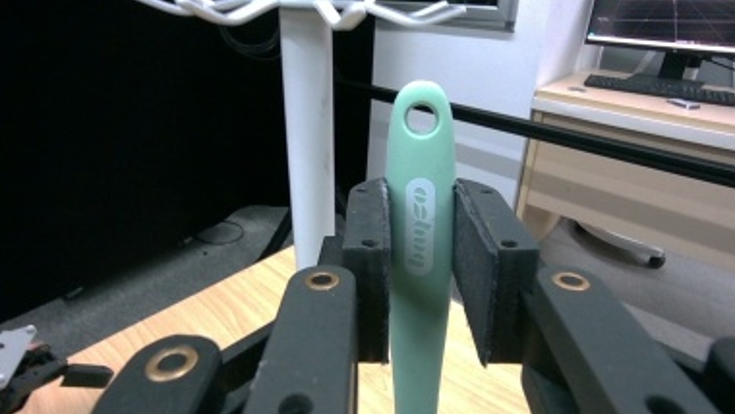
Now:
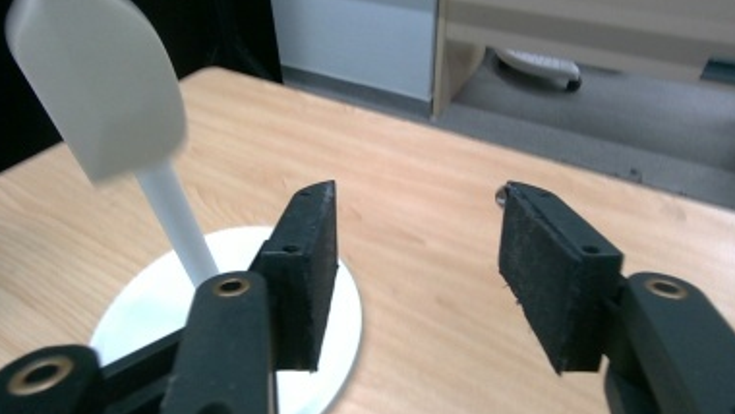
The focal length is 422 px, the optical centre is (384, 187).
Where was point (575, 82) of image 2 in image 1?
[658, 258]
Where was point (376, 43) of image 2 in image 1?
hidden
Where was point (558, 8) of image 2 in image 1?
[644, 195]
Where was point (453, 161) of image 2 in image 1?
hidden
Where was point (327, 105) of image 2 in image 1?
hidden
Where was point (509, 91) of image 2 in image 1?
[586, 258]
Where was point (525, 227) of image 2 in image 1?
on the gripper
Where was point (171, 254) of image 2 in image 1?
out of view
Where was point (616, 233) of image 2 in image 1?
out of view
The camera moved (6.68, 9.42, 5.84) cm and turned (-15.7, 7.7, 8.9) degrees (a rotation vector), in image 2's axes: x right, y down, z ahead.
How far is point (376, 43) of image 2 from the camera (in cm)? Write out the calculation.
In image 1: hidden, so can't triangulate
Depth ~ 159.0 cm
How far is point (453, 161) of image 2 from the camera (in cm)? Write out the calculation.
In image 1: hidden, so can't triangulate
Depth ~ 49.9 cm
